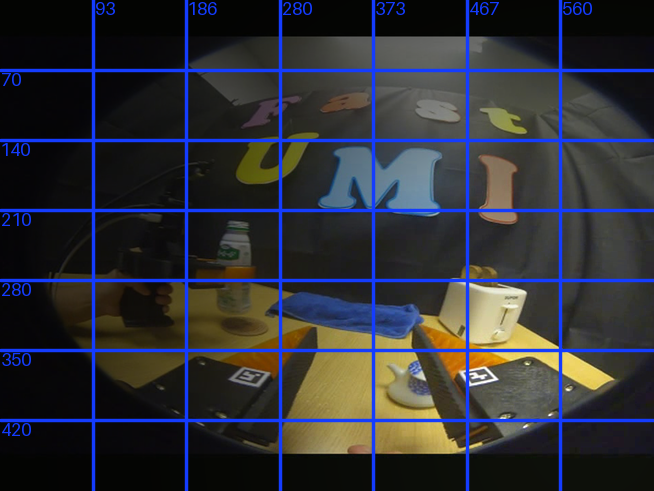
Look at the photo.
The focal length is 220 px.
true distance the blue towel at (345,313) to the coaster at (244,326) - 8.9 inches.
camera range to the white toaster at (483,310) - 13.0 inches.
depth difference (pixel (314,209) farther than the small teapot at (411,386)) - 18.8 inches.
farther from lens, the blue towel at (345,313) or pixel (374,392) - The blue towel at (345,313).
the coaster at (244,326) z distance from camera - 15.3 inches.
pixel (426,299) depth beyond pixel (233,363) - 18.6 inches.
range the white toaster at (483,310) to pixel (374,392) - 11.0 inches.
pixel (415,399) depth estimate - 6.6 inches.
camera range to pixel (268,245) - 27.4 inches.
